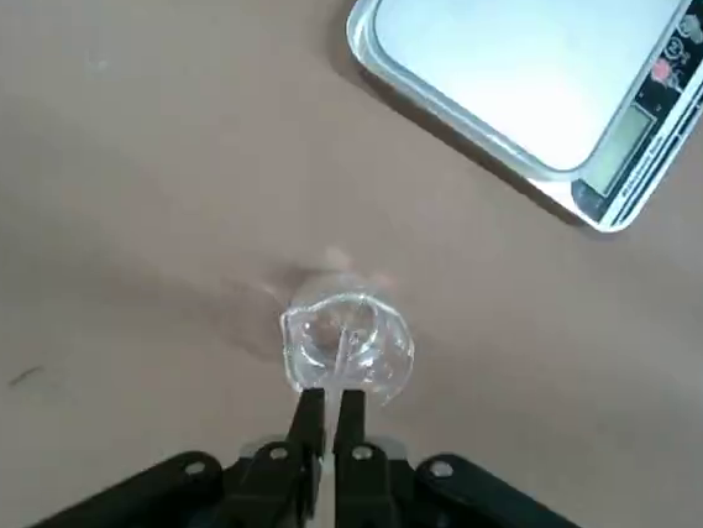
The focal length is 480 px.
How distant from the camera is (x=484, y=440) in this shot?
1.044 feet

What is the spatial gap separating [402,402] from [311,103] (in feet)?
0.622

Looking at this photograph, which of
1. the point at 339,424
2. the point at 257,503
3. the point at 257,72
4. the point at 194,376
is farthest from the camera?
the point at 194,376

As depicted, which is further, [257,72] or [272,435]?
[272,435]

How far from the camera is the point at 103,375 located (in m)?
0.274

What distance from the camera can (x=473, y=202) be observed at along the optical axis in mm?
290

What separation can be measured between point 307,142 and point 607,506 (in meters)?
0.330

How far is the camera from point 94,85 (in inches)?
9.82

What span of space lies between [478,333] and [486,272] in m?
0.039

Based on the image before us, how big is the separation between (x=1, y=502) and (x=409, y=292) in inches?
10.42

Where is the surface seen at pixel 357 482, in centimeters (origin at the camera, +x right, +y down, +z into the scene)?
(0.1, 4.4, 9.6)

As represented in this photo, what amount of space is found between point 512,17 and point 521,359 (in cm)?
20.4

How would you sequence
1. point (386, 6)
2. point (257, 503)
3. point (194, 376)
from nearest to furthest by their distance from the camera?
point (257, 503)
point (386, 6)
point (194, 376)

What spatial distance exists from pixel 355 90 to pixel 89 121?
143 mm

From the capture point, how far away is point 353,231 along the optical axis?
0.282 meters

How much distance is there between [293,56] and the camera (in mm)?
261

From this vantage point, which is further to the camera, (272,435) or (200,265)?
(272,435)

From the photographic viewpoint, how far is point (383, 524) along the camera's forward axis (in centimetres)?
7.8

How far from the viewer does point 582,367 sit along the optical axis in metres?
0.321

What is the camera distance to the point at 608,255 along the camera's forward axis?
0.310 meters

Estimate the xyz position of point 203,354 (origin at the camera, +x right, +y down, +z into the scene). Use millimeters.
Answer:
(-86, 53, 281)

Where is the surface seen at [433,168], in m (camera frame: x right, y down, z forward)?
(0.048, -0.056, 0.283)
